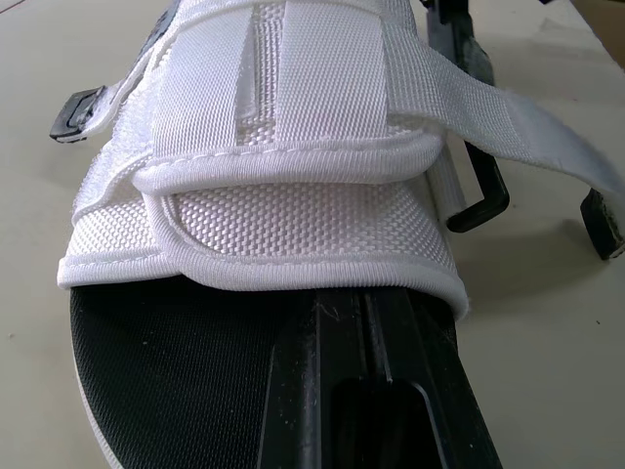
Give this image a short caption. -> White strapped sandal beside black gripper
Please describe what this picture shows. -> A white woven sandal-like item with straps and a black inner surface lies on a pale surface, with a black gripper part reaching in from the bottom.
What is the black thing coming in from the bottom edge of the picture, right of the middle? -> Part of a gripper
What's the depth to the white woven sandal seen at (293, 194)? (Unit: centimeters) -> 7.0
